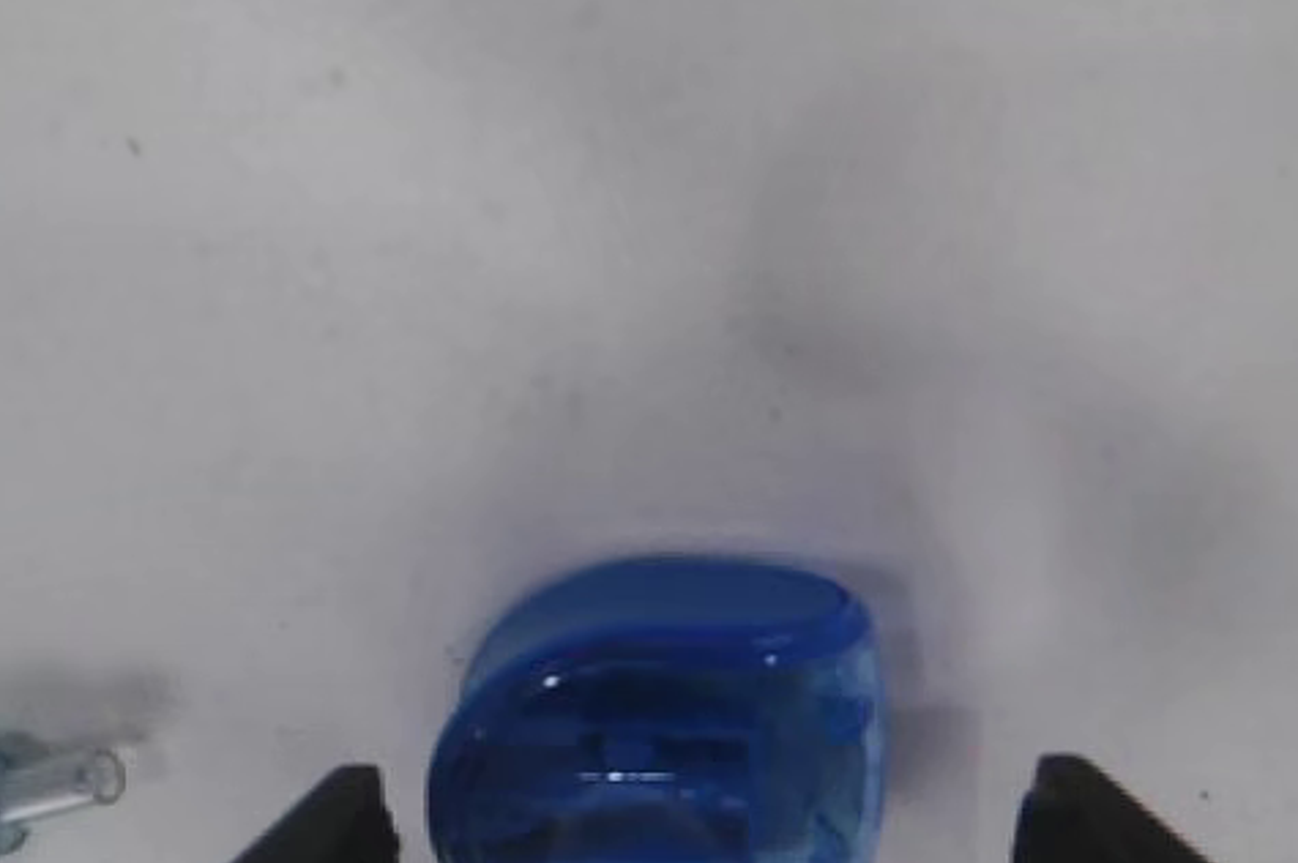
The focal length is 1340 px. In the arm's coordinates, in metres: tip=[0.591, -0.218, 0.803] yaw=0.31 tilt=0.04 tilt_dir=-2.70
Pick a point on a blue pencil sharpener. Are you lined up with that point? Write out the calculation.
Blue pencil sharpener: at (662, 768)
Going straight down, the gripper lands at: (697, 798)
Error right in the image ≈ -0.004 m
Error up in the image ≈ 0.005 m
Image right, in the arm's axes = (cos(yaw), sin(yaw)) = (cos(0.31), sin(0.31)) = (0.952, 0.305)
Image up, in the arm's axes = (-sin(yaw), cos(yaw)) = (-0.305, 0.952)
Move = error right · image right + error up · image up = -0.004 · (0.952, 0.305) + 0.005 · (-0.305, 0.952) = (-0.005, 0.004) m
Goal = tip + move = (0.591, -0.218) + (-0.005, 0.004) = (0.586, -0.214) m
Length of the move = √((-0.005)² + 0.004²) = 0.006 m
Lined up (within 0.02 m)? 0.006 < 0.02, so yes
